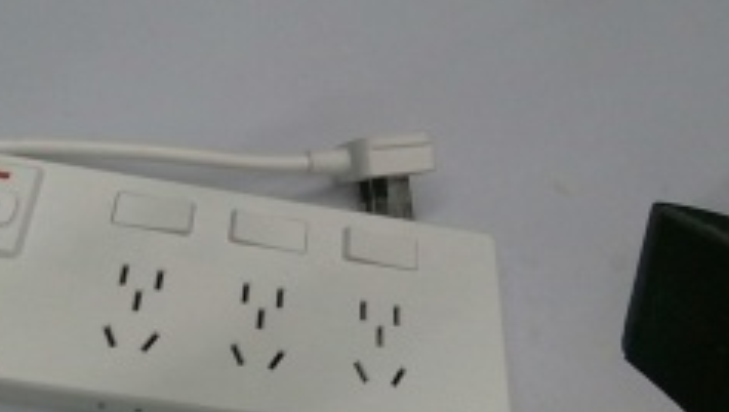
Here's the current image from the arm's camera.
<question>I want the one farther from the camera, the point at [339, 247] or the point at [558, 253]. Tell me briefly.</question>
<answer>Looks like the point at [558, 253].</answer>
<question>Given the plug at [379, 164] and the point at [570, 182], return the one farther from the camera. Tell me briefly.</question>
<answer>The point at [570, 182] sits farther back.</answer>
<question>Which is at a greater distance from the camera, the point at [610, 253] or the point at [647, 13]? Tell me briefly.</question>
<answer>The point at [647, 13] is deeper.</answer>
